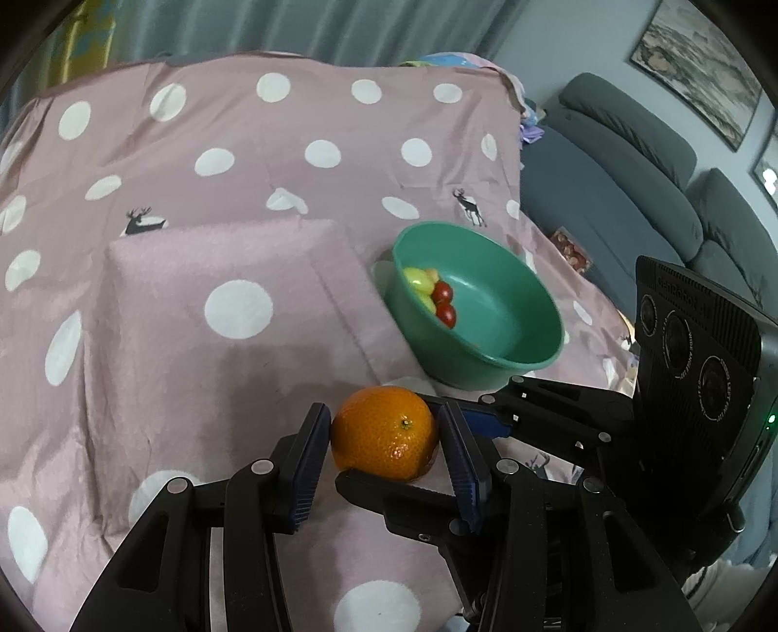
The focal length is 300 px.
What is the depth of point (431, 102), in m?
0.530
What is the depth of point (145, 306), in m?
0.215
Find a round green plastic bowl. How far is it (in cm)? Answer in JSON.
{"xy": [506, 332], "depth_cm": 36.8}
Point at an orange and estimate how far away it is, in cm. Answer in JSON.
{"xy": [384, 429], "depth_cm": 10.3}
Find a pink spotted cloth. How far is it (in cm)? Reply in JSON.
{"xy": [150, 292], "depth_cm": 22.3}
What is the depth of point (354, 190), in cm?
46.3
